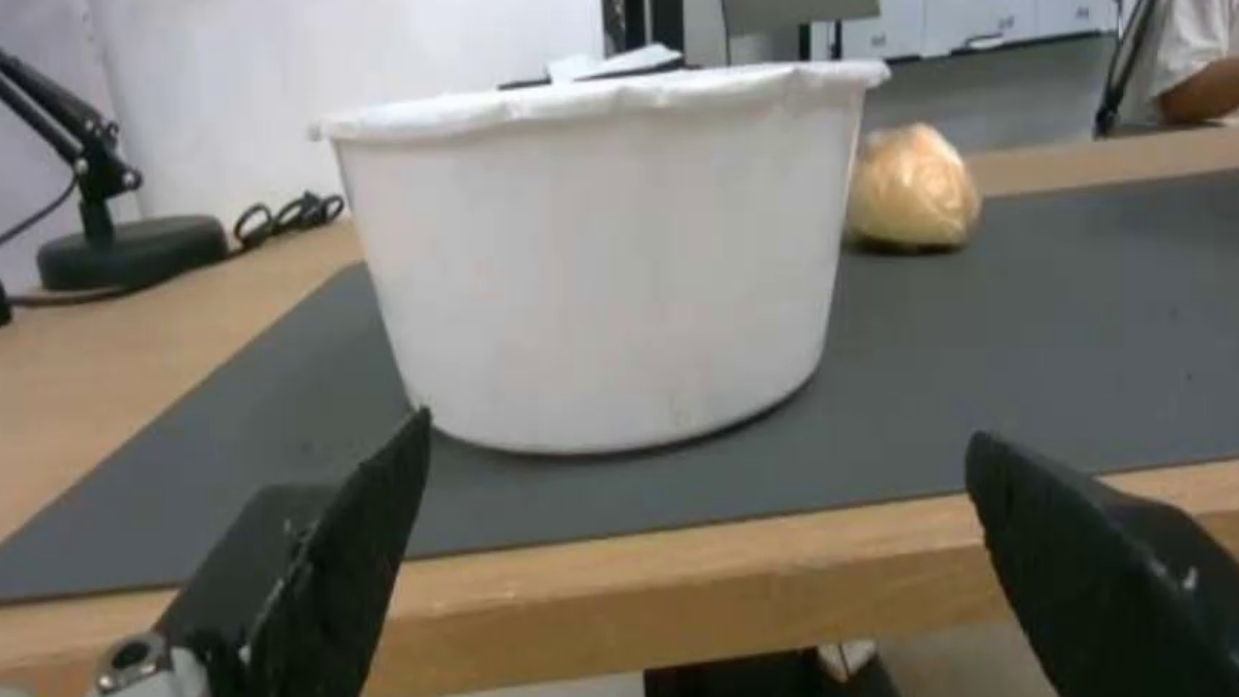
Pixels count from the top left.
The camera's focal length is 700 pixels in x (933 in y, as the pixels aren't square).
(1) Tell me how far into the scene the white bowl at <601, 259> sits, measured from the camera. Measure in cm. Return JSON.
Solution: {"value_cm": 21.7}
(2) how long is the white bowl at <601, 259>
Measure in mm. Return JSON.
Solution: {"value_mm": 175}
